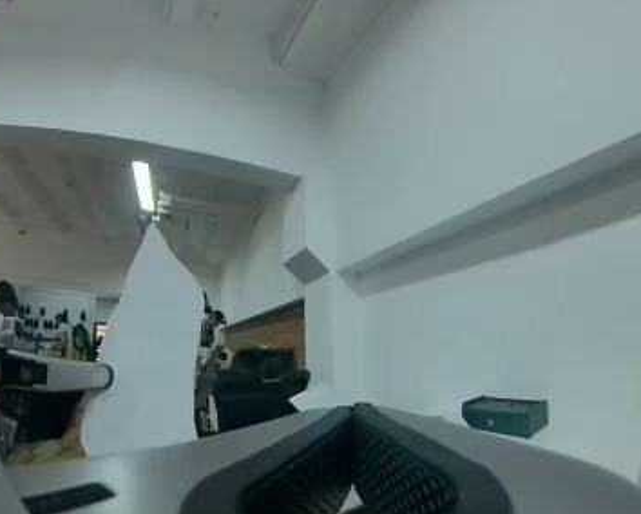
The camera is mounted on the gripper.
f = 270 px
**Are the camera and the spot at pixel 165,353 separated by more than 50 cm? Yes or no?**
No

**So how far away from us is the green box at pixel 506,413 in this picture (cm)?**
60.5 cm

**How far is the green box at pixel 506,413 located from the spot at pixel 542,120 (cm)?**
86.5 cm

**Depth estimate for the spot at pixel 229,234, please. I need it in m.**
4.930 m

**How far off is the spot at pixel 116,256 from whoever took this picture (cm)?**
576.3 cm

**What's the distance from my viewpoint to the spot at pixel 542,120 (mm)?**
601 mm

